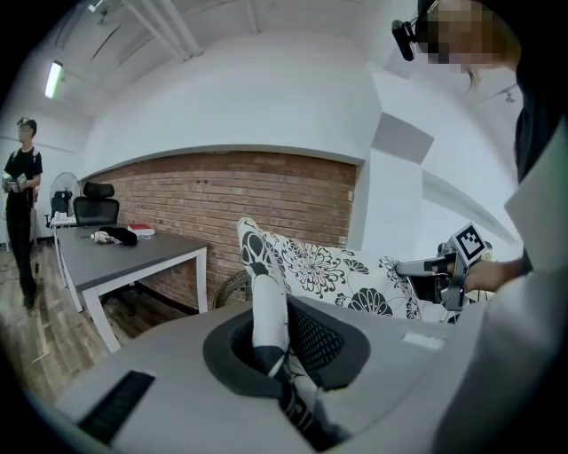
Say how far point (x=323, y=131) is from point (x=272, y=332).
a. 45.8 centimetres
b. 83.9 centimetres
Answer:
b. 83.9 centimetres
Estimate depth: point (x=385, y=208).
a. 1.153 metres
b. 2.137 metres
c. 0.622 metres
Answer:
c. 0.622 metres
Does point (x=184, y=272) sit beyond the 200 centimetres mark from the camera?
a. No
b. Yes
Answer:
a. No
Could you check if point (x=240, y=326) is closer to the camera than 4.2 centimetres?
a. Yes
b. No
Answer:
b. No
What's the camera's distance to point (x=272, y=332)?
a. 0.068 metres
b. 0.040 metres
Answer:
a. 0.068 metres
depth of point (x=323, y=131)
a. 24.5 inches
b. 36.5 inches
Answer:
a. 24.5 inches
